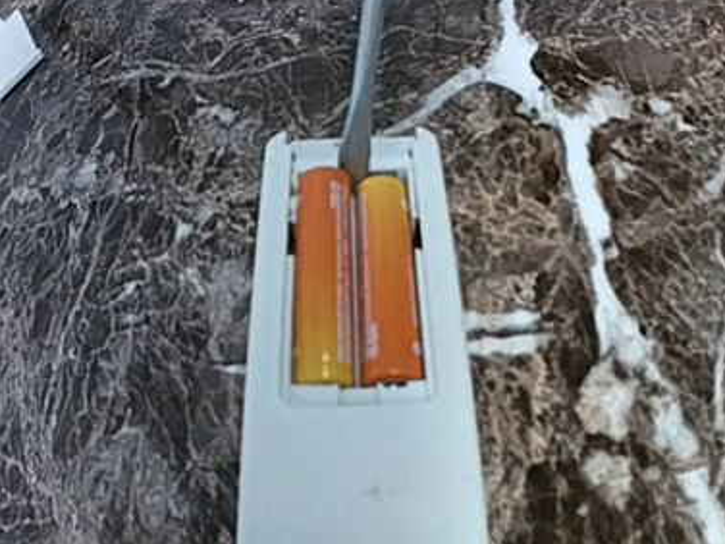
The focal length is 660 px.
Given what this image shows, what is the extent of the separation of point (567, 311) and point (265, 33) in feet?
0.412

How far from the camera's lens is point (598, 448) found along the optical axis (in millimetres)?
112

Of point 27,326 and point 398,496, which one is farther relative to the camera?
point 27,326

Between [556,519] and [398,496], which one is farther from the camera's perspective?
[556,519]

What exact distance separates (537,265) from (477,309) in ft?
0.050

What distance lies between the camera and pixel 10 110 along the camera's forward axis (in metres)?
0.234

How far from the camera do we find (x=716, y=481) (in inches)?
3.99

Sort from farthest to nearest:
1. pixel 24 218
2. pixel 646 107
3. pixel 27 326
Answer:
pixel 24 218
pixel 27 326
pixel 646 107

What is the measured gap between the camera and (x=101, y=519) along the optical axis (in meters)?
0.143

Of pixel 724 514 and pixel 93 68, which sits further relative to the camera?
pixel 93 68

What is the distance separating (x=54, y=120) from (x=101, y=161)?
4.0 centimetres

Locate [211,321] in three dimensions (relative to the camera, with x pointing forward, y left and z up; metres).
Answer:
(0.155, 0.036, -0.012)

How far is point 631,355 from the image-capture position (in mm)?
116

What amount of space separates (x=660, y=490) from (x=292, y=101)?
5.16 inches

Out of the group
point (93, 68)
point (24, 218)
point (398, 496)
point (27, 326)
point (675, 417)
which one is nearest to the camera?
point (398, 496)

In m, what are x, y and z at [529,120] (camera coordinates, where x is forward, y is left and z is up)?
(0.145, -0.038, 0.034)

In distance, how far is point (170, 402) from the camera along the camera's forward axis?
0.490ft

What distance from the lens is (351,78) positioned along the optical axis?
0.170 meters

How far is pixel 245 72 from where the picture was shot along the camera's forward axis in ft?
0.611

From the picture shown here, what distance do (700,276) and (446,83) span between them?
0.253ft

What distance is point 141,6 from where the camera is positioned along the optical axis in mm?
227

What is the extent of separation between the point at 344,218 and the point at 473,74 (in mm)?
62

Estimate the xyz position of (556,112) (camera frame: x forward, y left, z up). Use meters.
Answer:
(0.143, -0.044, 0.036)
